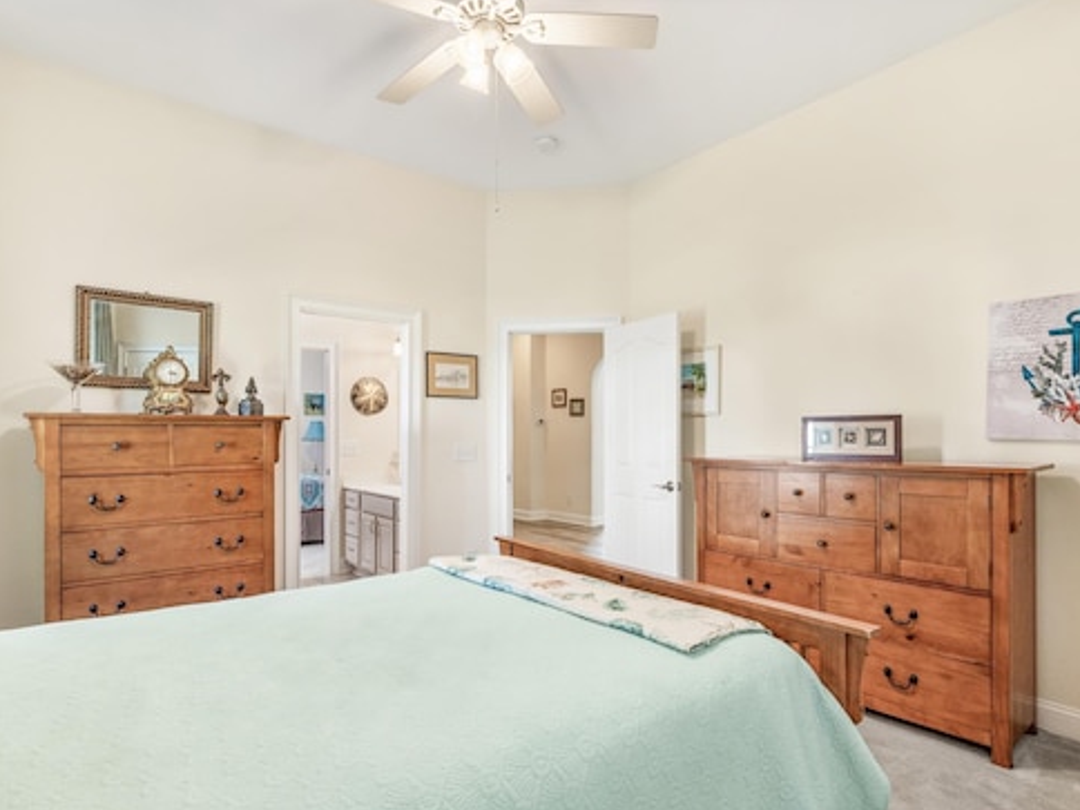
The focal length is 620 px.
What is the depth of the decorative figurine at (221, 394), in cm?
339.0
